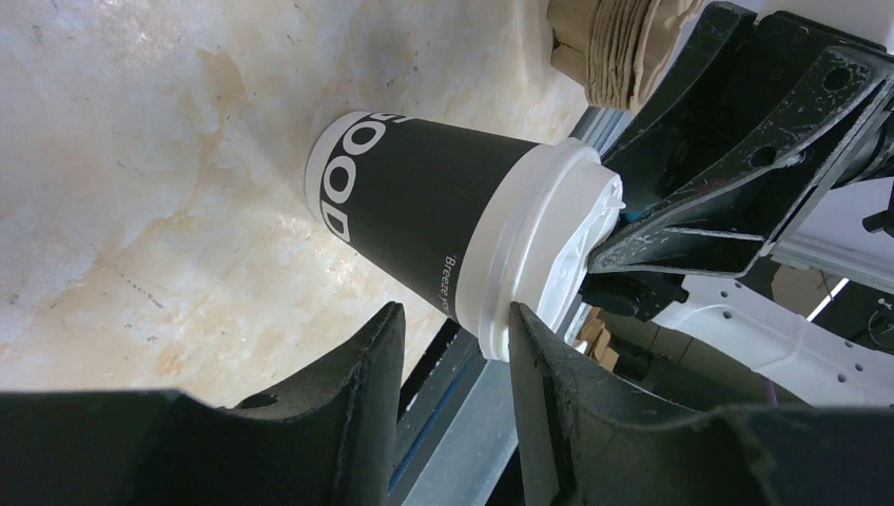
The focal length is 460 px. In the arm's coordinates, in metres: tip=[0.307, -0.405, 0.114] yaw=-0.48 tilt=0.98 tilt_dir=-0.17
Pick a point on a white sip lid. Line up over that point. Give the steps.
White sip lid: at (554, 206)
Spot straight below the gripper: (266, 220)
Error right in the picture ≈ 0.034 m
Error up in the picture ≈ 0.029 m
Picture right, in the arm's axes = (cos(yaw), sin(yaw)) = (cos(-0.48), sin(-0.48)) = (0.887, -0.462)
Picture up, in the arm's axes = (-sin(yaw), cos(yaw)) = (0.462, 0.887)
Move = error right × picture right + error up × picture up = 0.034 × (0.887, -0.462) + 0.029 × (0.462, 0.887) = (0.044, 0.010) m
New position = tip + move = (0.307, -0.405) + (0.044, 0.010) = (0.351, -0.395) m
Length of the move = √(0.044² + 0.010²) = 0.045 m
Lined up before moving (within 0.02 m)? 0.045 ≥ 0.02, so no
